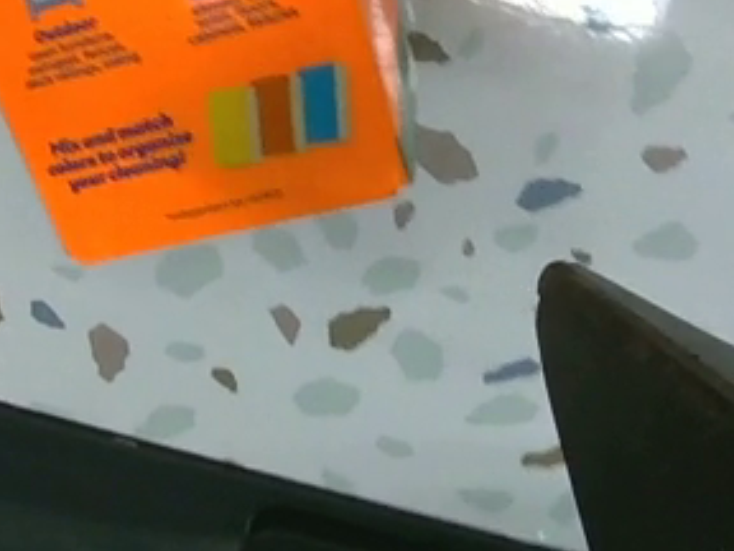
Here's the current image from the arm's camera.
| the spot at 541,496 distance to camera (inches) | 12.7 |
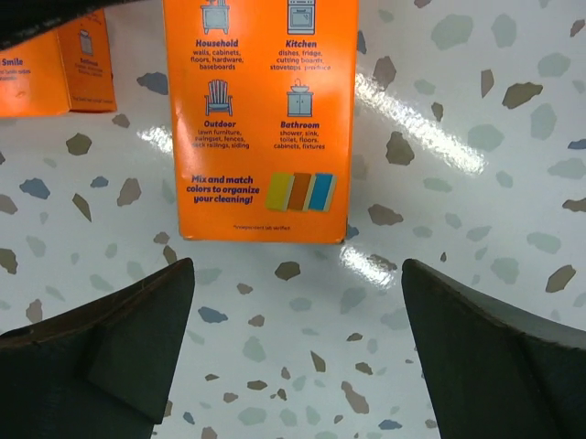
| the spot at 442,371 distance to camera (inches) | 4.2 |
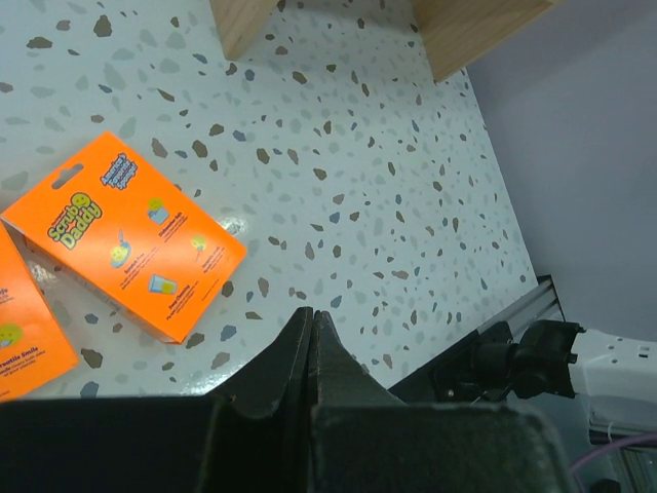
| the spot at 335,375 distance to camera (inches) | 3.4 |
